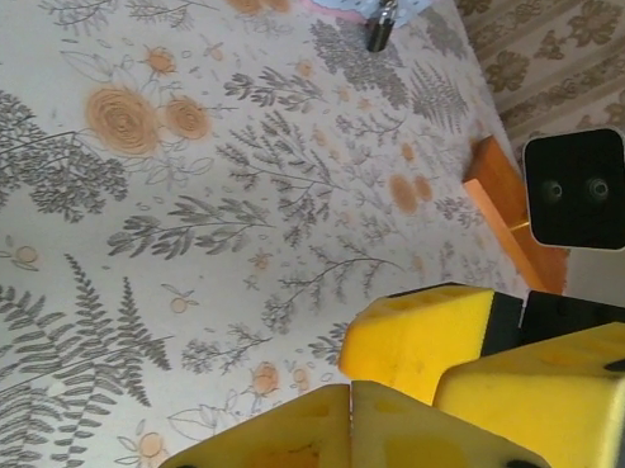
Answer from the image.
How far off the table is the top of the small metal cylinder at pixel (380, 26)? 3.5 cm.
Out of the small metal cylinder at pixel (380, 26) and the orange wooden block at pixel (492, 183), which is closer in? The small metal cylinder.
